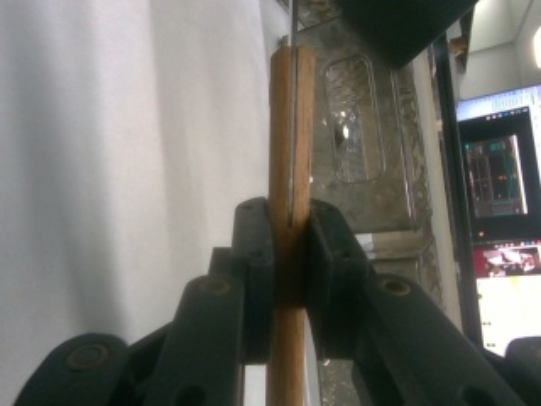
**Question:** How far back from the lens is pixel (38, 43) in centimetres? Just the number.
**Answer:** 10.1

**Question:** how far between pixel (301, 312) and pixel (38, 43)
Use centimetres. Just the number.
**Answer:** 10.3

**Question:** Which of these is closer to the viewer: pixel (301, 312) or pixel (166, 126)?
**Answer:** pixel (301, 312)

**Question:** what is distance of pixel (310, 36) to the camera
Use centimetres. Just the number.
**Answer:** 25.9

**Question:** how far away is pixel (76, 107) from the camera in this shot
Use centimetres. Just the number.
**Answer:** 11.0

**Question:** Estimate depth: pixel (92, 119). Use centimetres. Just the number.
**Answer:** 11.5

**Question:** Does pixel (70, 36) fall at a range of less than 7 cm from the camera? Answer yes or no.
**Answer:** no

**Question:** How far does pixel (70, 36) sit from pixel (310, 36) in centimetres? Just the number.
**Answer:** 18.5

